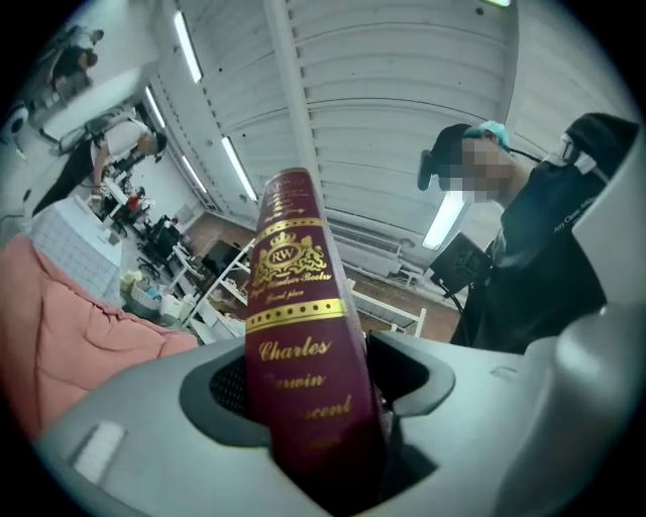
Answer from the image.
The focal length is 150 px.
Given the point at x=341, y=181 and the point at x=208, y=175, return the one farther from the camera.
Of the point at x=341, y=181 and the point at x=208, y=175, the more remote from the camera is the point at x=208, y=175.
depth of the point at x=234, y=325
Give it in meters.
The range from the camera to the point at x=234, y=325 is 1.85 meters.
Tell me the distance between the point at x=234, y=325 and the point at x=369, y=247. Give it in meters.
The direct distance between the point at x=234, y=325 and the point at x=369, y=247 works out to 2.27 meters.
how far apart the point at x=341, y=181 and the point at x=208, y=175
Give it in meters.
The distance of the point at x=341, y=181 from the point at x=208, y=175 is about 4.30 meters.
